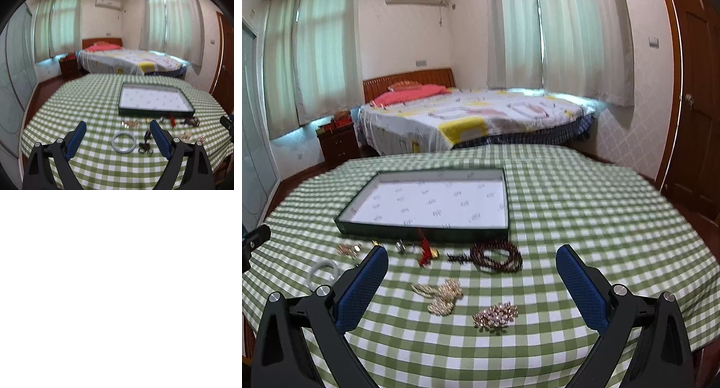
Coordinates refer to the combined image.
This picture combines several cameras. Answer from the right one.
distance camera to the tray near [419, 234]	32cm
distance camera to pixel [554, 44]	139cm
distance camera to pixel [362, 196]	42cm
